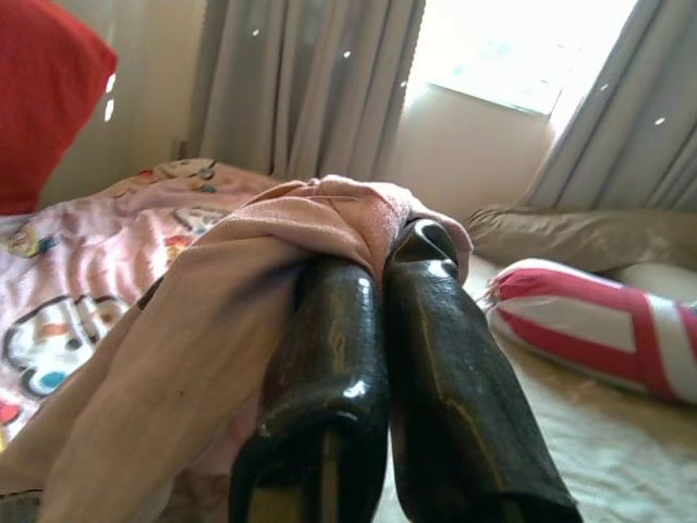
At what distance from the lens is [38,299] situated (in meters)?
0.647

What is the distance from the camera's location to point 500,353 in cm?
6.2

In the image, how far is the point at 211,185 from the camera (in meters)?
1.236

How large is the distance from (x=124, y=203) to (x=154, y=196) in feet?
0.280

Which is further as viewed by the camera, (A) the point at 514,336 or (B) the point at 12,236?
(A) the point at 514,336

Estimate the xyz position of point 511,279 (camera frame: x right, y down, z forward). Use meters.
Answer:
(0.391, 0.051, 1.004)

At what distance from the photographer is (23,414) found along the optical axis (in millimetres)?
449

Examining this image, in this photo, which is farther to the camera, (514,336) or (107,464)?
(514,336)

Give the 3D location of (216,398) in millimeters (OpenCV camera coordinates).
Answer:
(-25, 27, 84)

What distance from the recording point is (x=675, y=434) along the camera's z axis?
881 mm

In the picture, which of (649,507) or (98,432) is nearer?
(98,432)

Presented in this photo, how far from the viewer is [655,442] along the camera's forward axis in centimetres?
83.6

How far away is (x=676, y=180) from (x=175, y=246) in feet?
5.407

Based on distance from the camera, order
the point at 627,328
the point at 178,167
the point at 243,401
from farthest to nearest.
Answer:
the point at 178,167 → the point at 627,328 → the point at 243,401

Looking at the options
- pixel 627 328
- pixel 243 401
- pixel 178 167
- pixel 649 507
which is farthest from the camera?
pixel 178 167

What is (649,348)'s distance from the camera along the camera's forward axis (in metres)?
0.885

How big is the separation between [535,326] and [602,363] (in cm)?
15.5

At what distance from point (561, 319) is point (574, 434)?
237 millimetres

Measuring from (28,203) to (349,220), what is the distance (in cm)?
98.7

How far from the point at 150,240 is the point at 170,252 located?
0.161 ft

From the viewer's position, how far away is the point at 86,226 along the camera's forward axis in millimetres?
849

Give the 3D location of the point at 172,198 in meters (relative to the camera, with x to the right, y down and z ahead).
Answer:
(-0.429, -0.147, 1.087)

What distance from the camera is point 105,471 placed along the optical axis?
8.5cm
